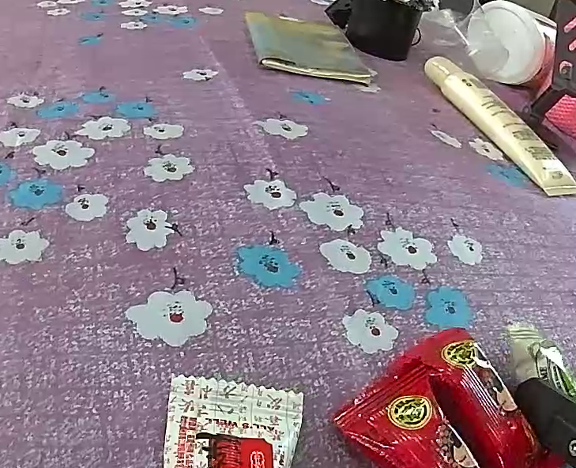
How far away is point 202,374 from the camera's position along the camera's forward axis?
0.141 metres

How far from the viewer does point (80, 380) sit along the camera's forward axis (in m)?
0.130

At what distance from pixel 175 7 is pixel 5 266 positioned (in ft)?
1.040

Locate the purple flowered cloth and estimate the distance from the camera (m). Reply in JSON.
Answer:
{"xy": [63, 312], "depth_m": 0.146}

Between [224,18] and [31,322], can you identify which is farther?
[224,18]

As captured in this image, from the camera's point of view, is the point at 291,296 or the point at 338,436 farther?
the point at 291,296

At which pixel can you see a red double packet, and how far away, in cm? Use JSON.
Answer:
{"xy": [450, 445], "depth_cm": 12.6}

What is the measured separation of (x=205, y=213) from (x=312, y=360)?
0.075 meters

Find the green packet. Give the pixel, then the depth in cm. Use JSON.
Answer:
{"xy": [534, 351], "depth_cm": 16.3}

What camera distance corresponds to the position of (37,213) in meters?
0.176

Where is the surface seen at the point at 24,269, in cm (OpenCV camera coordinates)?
(-9.3, 0.9, 15.5)

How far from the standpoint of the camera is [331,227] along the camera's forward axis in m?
0.205

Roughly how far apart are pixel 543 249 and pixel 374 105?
0.449 ft

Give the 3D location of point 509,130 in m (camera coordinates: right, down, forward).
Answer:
(0.154, -0.080, 0.312)

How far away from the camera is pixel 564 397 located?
0.138 metres

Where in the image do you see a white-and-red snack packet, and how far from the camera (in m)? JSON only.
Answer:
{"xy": [230, 439], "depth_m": 0.117}

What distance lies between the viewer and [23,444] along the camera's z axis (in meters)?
0.111

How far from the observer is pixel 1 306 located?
0.465 ft

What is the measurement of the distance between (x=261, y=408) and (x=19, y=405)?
0.236 feet

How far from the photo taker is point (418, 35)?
43.4 centimetres

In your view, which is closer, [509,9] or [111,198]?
[111,198]
